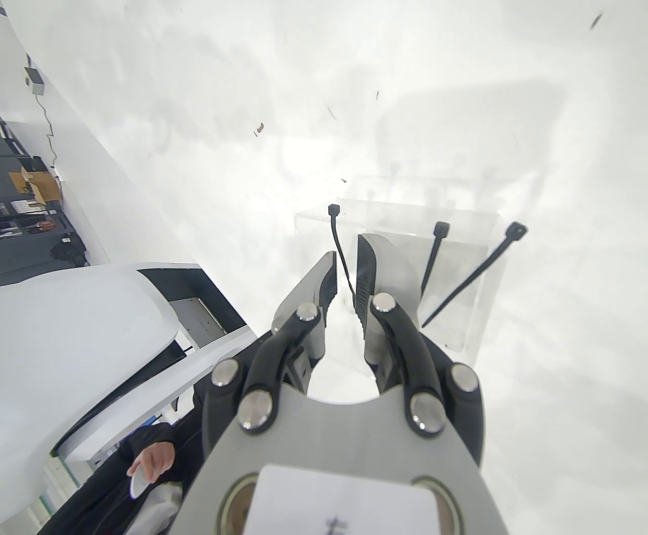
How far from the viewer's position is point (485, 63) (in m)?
0.089

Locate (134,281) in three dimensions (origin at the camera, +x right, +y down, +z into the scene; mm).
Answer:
(-298, 45, 322)

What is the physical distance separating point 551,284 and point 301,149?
0.503 ft

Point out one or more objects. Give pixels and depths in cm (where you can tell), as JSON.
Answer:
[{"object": "black zip tie", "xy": [334, 211]}, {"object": "white tabletop", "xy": [455, 101], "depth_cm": 9.8}, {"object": "clear block", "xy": [476, 303]}]

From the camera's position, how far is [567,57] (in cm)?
7.8

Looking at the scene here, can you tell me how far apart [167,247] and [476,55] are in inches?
95.65

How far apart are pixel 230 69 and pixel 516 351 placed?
24.8 cm

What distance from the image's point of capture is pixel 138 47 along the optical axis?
193 millimetres

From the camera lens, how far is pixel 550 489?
5.50 inches

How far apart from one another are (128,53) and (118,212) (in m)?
2.864

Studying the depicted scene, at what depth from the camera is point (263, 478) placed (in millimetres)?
47

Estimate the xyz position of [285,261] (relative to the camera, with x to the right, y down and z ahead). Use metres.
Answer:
(-0.050, 0.009, 0.195)

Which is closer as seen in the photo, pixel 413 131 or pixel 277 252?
pixel 413 131

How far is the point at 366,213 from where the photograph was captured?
5.45 inches

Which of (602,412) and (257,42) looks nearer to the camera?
(602,412)

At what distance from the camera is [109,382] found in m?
0.256

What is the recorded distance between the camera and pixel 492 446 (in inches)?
5.91

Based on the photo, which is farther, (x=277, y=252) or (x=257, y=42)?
(x=277, y=252)
